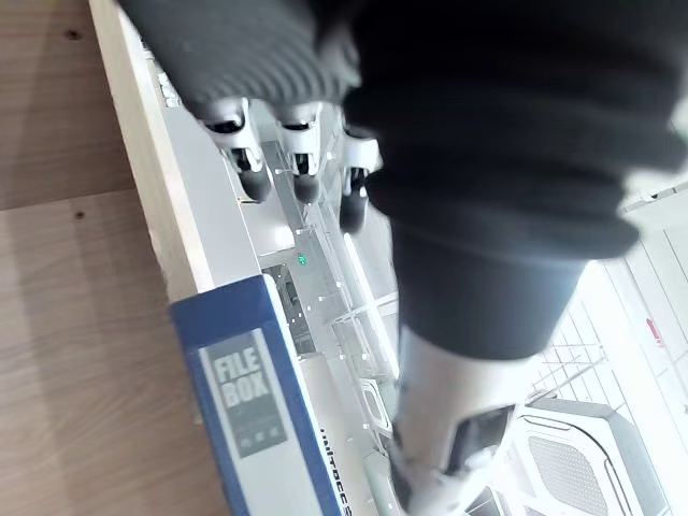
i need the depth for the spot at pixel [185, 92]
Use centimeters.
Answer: 8.2 cm, roughly.
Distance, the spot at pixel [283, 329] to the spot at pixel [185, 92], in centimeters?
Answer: It comes to 9.1 cm.
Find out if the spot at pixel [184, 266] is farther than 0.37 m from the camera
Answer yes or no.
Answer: No.
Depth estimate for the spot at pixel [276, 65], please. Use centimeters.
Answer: It's about 7.0 cm away.
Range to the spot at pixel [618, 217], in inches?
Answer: The depth is 2.1 in.
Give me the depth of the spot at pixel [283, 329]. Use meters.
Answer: Roughly 0.138 m from the viewpoint.
